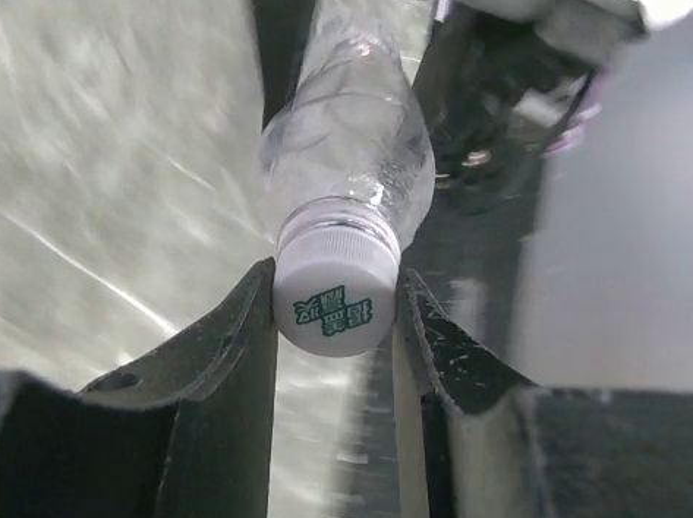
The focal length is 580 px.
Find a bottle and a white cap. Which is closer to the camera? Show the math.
Bottle: pixel (346, 154), depth ≈ 16.0 cm
White cap: pixel (336, 253), depth ≈ 12.9 cm
Compare the depths: 12.9 < 16.0
Closer to the camera: white cap
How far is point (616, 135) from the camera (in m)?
0.51
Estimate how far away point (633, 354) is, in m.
0.47
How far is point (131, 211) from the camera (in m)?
0.31
